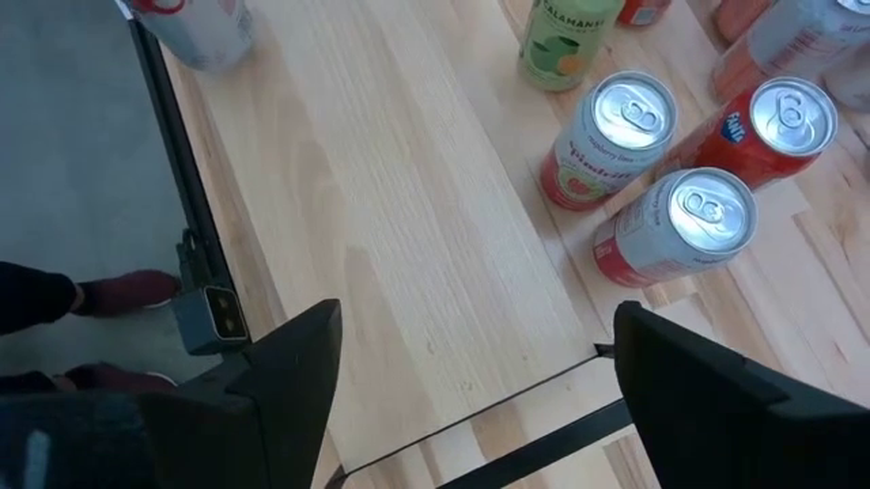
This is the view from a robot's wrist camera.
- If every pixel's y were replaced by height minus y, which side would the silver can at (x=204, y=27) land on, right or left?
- Left.
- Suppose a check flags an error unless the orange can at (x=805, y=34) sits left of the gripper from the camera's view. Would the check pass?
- No.
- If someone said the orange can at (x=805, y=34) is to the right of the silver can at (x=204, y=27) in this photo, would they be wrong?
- No.
